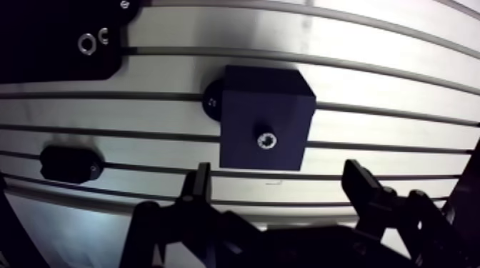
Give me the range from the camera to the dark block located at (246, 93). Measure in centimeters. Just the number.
20.8
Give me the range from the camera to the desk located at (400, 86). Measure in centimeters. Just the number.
27.0
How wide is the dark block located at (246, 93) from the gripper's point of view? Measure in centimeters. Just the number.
7.2
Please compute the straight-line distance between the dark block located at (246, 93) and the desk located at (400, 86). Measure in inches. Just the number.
7.7
